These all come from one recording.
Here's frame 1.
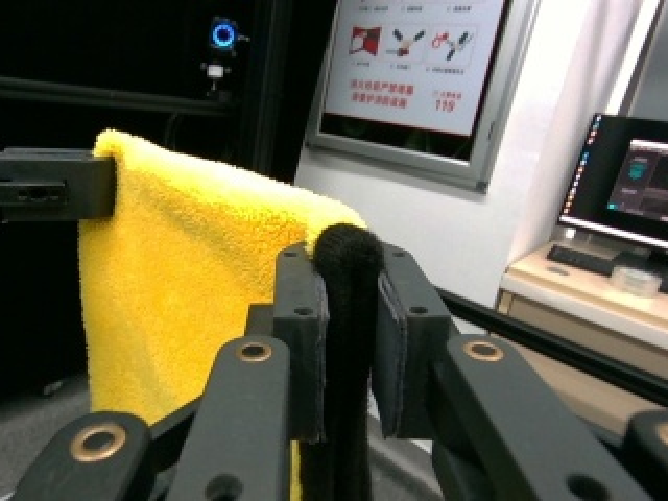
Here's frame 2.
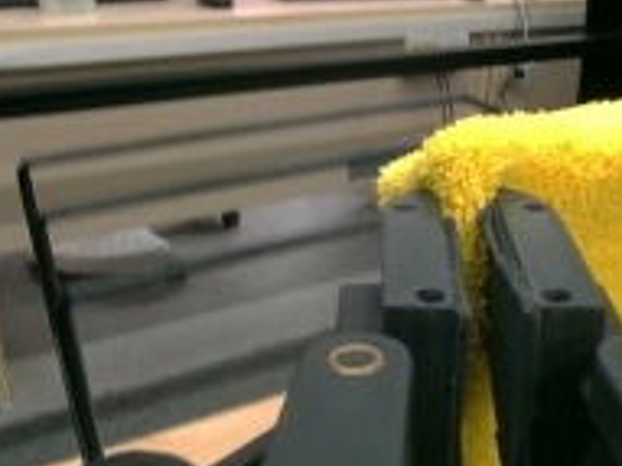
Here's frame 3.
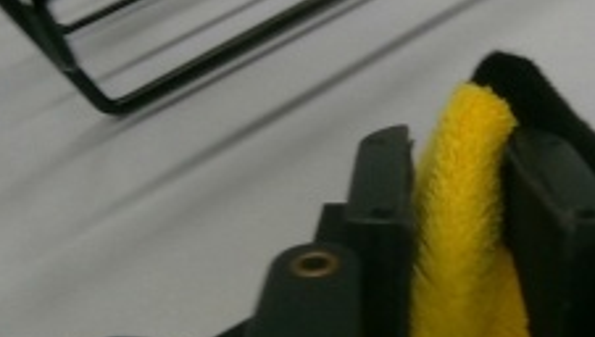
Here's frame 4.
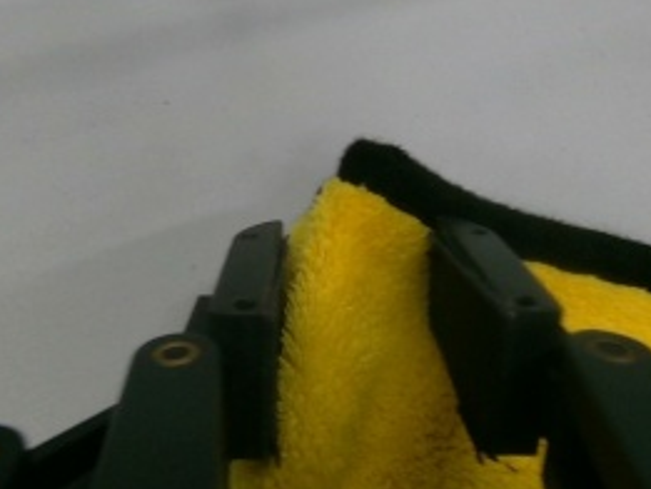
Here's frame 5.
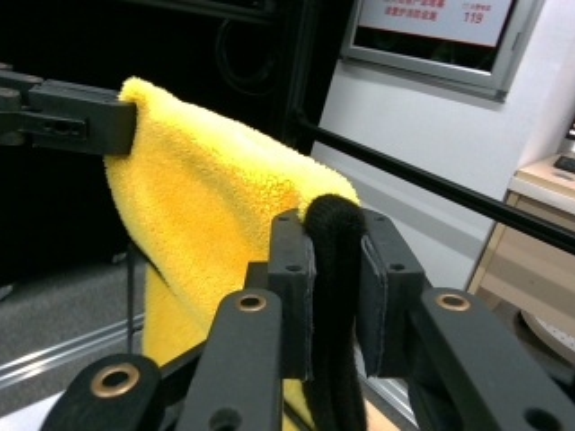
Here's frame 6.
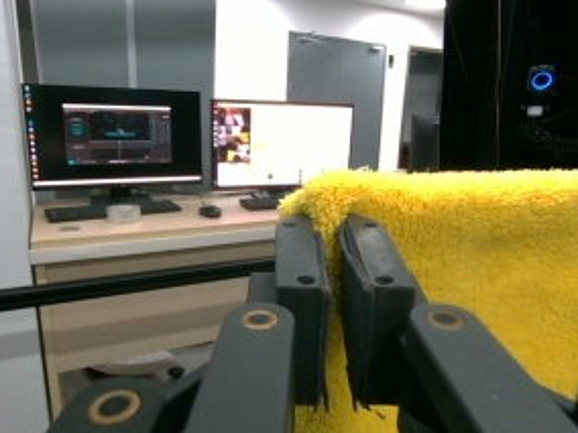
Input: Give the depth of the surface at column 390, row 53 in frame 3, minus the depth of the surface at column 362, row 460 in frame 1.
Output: 6.7 centimeters.
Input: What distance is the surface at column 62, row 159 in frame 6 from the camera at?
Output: 149.8 centimeters.
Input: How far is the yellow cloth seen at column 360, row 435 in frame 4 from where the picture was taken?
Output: 8.6 centimeters.
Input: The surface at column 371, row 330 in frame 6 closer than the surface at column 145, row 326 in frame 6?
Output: Yes.
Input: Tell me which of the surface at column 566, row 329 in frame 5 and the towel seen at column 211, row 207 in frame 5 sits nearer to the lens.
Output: The towel seen at column 211, row 207 in frame 5.
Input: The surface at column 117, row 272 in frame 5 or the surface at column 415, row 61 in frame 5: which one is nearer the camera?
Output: The surface at column 415, row 61 in frame 5.
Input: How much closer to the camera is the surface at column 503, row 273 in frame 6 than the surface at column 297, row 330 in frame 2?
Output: 155.5 centimeters.
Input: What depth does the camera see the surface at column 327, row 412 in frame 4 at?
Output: 8.5 centimeters.
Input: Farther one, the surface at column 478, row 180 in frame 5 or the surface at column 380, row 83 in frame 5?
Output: The surface at column 380, row 83 in frame 5.
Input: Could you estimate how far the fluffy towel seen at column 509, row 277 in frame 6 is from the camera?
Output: 14.1 centimeters.
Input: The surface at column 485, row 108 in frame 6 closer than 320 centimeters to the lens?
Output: Yes.
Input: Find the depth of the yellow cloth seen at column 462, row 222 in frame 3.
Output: 9.0 centimeters.
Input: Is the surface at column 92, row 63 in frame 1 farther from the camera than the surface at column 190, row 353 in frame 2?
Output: No.
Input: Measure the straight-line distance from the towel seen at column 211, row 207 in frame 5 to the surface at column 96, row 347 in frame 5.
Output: 137.4 centimeters.
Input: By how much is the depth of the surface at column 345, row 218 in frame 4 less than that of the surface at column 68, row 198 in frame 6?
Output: 148.2 centimeters.
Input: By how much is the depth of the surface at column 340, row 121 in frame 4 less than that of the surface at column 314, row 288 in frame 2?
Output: 173.8 centimeters.
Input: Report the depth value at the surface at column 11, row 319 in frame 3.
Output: 14.2 centimeters.
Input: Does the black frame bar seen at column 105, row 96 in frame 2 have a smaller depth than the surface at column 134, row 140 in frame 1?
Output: No.
